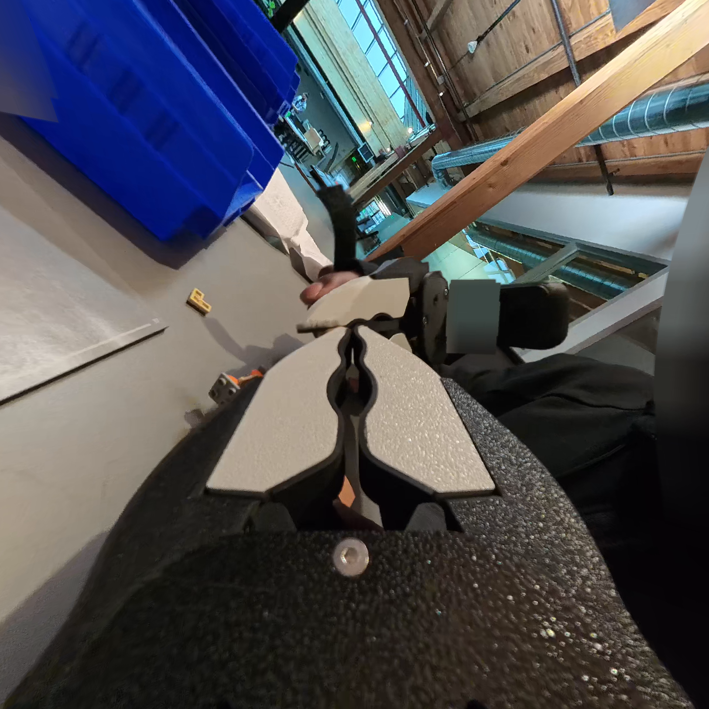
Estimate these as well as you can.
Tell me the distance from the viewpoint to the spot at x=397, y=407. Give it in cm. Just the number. 8.4
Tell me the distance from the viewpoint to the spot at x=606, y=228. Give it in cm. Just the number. 272.2
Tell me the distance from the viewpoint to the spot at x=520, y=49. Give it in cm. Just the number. 339.2
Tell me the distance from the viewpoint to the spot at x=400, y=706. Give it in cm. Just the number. 3.6
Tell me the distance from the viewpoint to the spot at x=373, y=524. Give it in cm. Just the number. 14.2
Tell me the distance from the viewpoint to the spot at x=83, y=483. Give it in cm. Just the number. 11.0
